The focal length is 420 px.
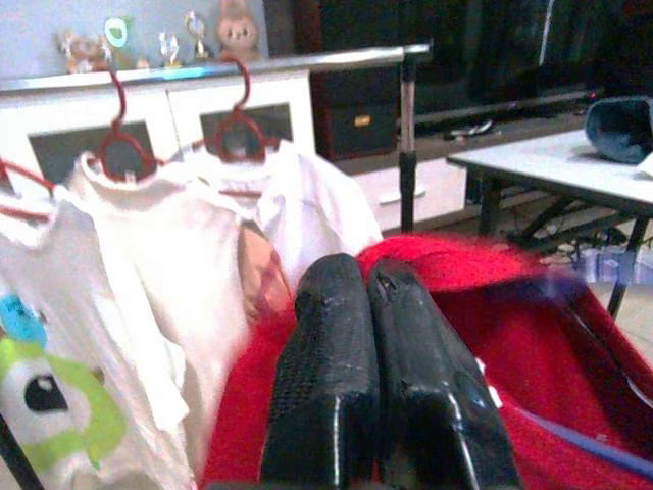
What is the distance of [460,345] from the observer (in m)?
0.068

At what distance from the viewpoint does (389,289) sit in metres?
0.077

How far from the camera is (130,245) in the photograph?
0.530 metres

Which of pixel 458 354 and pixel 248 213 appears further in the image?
pixel 248 213

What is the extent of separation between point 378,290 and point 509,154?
2.851 ft

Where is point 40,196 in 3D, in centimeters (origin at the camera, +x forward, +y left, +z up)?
(47.7, 33.4, 5.5)

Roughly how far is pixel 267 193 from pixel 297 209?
48 mm

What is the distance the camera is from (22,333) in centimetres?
58.1

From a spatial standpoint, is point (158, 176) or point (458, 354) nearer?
point (458, 354)

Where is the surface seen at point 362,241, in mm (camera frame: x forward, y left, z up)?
(557, -44, 3)

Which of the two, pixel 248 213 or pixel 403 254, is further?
pixel 248 213

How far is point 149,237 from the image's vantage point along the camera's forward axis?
1.719ft

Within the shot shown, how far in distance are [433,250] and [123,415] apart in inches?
24.56

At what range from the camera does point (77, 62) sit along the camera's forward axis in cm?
107.4

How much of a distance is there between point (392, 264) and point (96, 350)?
22.15 inches

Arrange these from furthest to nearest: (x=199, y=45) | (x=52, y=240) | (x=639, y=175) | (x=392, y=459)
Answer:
1. (x=199, y=45)
2. (x=639, y=175)
3. (x=52, y=240)
4. (x=392, y=459)

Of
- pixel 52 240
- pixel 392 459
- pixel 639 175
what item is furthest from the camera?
pixel 639 175

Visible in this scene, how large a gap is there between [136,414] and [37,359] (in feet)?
0.593

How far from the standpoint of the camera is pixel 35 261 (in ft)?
1.666

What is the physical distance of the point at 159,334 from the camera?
477 millimetres

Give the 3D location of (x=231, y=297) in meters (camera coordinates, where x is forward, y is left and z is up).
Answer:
(0.539, 0.128, -0.070)

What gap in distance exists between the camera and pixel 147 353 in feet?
1.525
